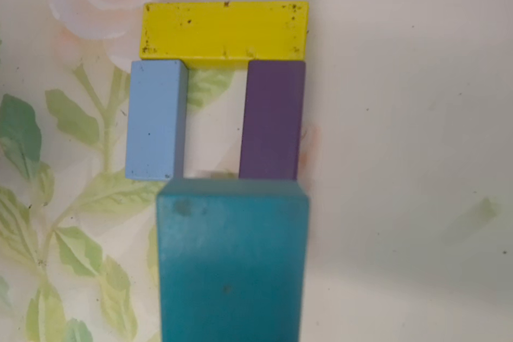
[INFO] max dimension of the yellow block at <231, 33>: 87 millimetres
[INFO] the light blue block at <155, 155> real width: 31 millimetres
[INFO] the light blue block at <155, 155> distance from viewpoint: 194 millimetres
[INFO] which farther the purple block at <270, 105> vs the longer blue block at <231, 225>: the purple block
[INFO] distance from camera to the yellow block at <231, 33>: 188 millimetres
